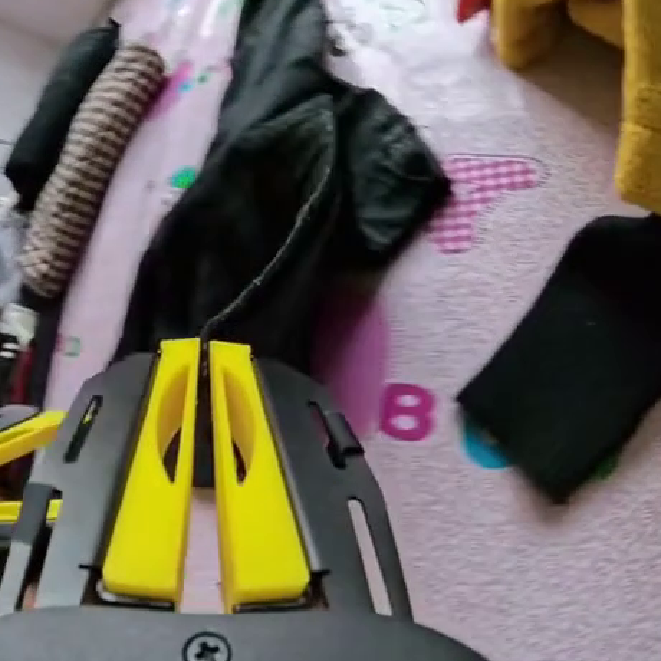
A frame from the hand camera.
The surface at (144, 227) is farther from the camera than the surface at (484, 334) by 0.321 m.
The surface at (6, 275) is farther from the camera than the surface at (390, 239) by 0.699 m.
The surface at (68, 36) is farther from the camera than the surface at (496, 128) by 1.411 m.
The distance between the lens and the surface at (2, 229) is 1.095 m.
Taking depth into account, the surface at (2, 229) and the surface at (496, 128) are 1.555 m apart.
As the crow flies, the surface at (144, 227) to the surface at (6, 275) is 0.883 m.
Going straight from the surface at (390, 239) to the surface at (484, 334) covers 0.111 m.
